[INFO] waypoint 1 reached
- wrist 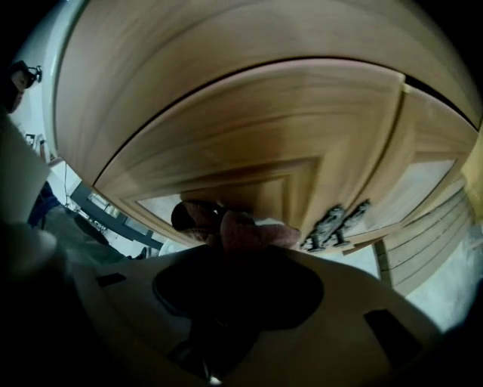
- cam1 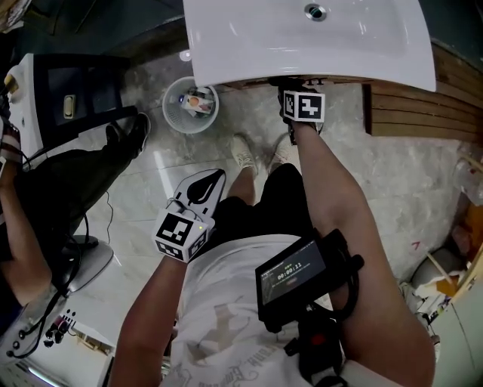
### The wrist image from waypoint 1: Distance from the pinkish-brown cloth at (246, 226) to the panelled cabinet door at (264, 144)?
That's roughly 7.1 centimetres.

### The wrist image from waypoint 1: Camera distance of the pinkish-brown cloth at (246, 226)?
Looks like 9.5 centimetres.

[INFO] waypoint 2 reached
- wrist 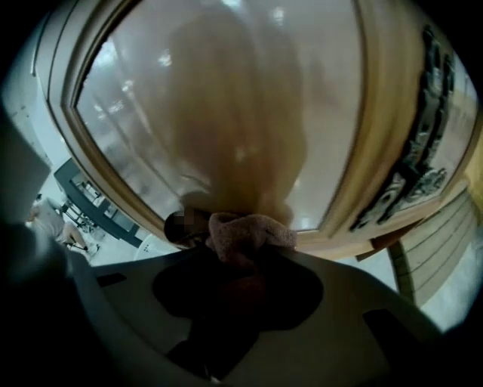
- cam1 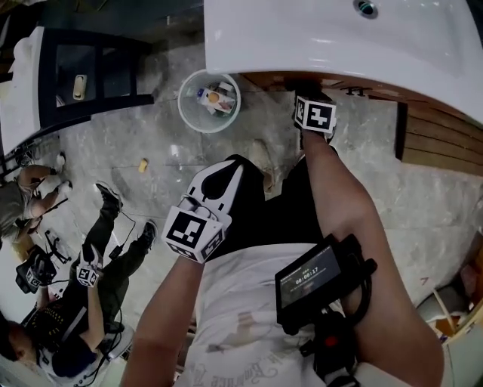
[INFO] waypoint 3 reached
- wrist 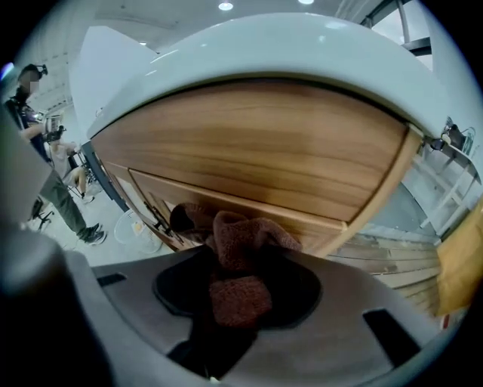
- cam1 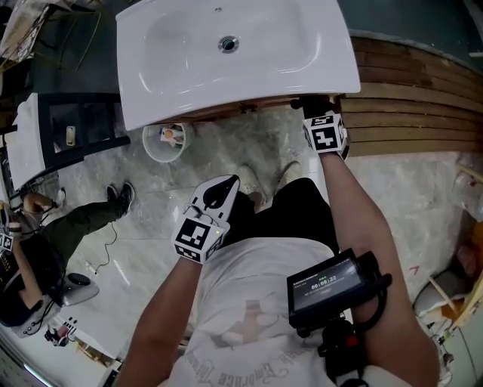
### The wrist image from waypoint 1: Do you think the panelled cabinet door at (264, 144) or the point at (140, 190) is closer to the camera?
I'd say the panelled cabinet door at (264, 144).

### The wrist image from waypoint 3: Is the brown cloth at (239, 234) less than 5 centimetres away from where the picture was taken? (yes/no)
No

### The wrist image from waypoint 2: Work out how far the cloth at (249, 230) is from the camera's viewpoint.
That's 7.9 centimetres.

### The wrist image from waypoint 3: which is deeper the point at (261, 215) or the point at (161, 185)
Probably the point at (161, 185).

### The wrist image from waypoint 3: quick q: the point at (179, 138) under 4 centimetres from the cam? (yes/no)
No

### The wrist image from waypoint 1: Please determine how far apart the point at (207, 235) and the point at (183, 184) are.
My estimate is 5.9 centimetres.

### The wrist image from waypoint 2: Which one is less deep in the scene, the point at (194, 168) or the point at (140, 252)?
The point at (194, 168) is closest.

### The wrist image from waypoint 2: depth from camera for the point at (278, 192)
The point at (278, 192) sits about 7.9 centimetres away.

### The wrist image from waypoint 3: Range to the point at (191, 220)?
Maybe 10.0 centimetres.

